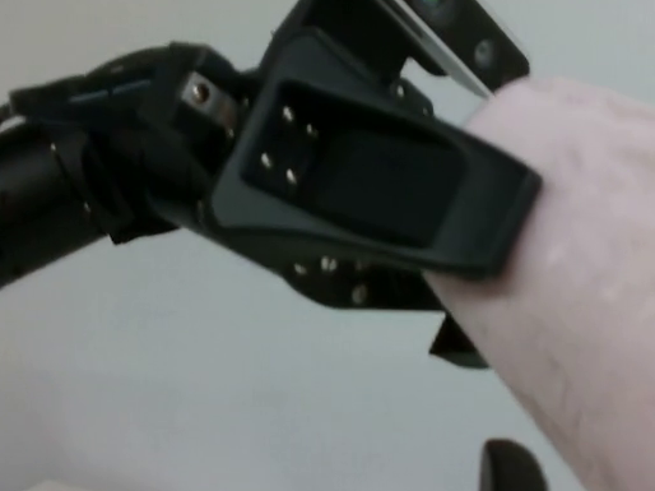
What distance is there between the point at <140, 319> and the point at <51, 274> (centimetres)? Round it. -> Roughly 16 cm in a straight line.
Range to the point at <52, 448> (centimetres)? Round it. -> The point at <52, 448> sits about 112 cm away.
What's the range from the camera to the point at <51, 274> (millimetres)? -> It's roughly 1010 mm from the lens.
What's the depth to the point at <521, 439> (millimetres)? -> Estimated at 686 mm.
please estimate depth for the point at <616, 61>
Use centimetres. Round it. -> About 59 cm.
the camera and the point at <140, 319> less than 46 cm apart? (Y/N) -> N
